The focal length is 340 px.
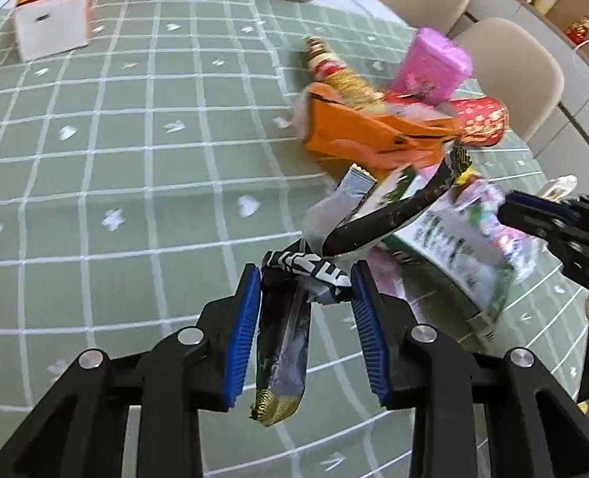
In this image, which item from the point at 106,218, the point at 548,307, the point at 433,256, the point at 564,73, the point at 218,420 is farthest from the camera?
the point at 564,73

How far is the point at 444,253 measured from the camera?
0.235 metres

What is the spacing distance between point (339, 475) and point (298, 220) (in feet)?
0.612

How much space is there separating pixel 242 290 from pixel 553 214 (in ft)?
0.653

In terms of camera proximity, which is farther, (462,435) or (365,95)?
(365,95)

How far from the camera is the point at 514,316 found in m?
0.273

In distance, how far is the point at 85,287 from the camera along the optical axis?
181 mm

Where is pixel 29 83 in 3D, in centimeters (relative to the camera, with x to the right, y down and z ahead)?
(-27.2, -14.3, 22.9)

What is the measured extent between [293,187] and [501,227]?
0.712 ft

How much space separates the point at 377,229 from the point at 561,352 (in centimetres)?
33.9

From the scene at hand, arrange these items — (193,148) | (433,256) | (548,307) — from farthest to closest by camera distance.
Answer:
1. (548,307)
2. (193,148)
3. (433,256)

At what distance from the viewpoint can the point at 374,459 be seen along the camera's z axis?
0.594ft

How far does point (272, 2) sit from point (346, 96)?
271 mm

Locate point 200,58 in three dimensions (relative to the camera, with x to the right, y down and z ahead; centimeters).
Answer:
(-10.4, -19.1, 31.3)

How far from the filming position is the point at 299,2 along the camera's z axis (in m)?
0.447

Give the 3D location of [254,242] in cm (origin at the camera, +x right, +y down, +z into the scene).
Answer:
(-2.8, 0.3, 23.4)

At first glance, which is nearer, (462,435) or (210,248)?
(462,435)

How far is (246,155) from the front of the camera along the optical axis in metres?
0.266

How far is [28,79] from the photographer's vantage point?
231mm

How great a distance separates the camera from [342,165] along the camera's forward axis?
0.933 ft

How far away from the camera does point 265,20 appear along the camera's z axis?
392 millimetres

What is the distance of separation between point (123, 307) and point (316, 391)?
0.425ft

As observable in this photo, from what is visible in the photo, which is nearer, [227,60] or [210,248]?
[210,248]
